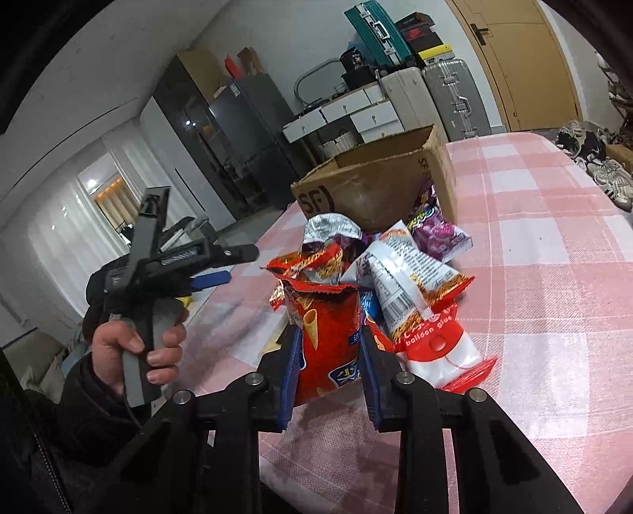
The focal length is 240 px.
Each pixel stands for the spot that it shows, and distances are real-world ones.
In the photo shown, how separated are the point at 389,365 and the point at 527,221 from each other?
0.240m

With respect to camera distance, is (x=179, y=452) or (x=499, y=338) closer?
(x=179, y=452)

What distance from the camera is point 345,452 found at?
132 millimetres

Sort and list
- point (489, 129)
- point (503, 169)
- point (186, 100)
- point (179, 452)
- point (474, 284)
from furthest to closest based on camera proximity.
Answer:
point (186, 100)
point (489, 129)
point (503, 169)
point (474, 284)
point (179, 452)

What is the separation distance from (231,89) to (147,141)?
1.924m

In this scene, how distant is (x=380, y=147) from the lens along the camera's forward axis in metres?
0.348

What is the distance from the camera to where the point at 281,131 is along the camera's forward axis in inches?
77.71

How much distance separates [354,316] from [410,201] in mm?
168

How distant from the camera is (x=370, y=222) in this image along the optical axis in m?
0.279

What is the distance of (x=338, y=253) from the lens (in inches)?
8.62

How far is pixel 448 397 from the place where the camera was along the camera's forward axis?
65mm

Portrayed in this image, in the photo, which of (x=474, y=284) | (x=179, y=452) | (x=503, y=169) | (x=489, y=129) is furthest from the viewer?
(x=489, y=129)

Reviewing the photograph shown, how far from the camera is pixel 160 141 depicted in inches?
93.25

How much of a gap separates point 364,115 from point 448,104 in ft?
2.084

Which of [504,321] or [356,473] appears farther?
[504,321]

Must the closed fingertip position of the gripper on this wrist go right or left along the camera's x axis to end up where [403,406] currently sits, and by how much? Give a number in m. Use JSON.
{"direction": "right", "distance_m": 0.022}

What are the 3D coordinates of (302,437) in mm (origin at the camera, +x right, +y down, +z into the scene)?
(-19, 125, 154)

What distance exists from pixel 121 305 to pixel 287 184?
2284mm

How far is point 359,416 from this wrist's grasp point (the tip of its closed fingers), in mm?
71

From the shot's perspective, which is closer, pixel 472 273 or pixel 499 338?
pixel 499 338

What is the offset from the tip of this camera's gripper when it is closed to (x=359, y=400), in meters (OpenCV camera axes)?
(0.022, 0.056, 0.030)

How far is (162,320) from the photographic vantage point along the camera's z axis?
19.1cm

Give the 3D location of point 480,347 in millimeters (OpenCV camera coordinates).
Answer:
(108, 52, 142)

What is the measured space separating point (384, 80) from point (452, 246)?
5.723 ft

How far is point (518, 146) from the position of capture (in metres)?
0.314

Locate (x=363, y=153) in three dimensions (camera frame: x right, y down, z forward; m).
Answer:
(0.059, -0.202, 0.370)

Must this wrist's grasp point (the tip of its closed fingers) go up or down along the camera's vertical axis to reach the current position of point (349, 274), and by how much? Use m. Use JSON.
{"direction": "up", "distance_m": 0.035}
